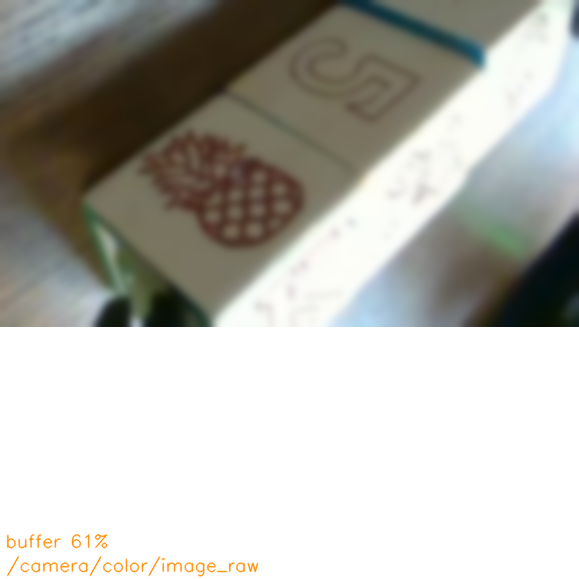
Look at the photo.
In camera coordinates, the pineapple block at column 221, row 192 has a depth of 0.100 metres.
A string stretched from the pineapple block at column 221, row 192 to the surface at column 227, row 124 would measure 0.014 metres.
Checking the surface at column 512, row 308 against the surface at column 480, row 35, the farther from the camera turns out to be the surface at column 512, row 308.
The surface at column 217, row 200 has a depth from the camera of 0.099 metres.
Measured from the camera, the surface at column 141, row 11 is 0.095 metres away.
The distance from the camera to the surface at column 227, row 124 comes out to 0.109 metres.
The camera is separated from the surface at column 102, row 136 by 0.101 metres.
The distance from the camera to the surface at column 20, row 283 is 0.103 metres.
